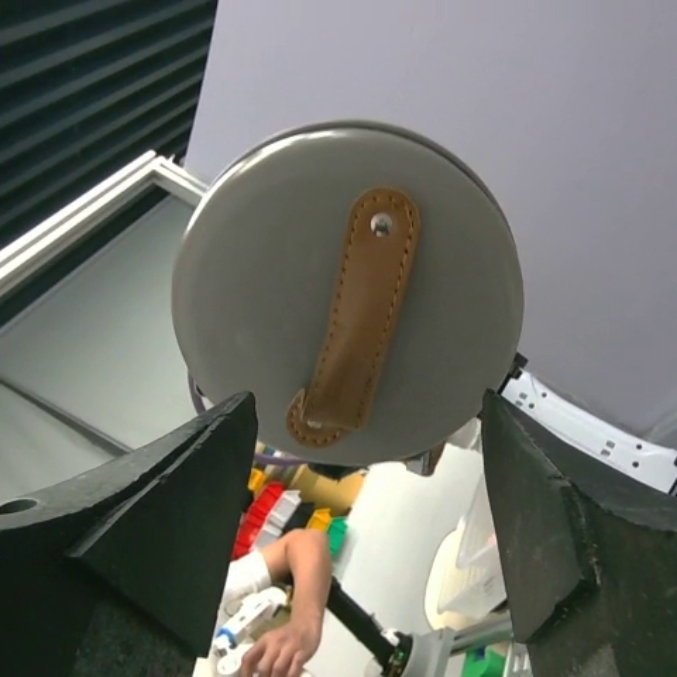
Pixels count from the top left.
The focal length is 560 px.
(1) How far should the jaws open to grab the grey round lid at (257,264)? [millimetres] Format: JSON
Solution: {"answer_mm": 105}
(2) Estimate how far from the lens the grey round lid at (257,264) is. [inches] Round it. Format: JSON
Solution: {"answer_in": 6}
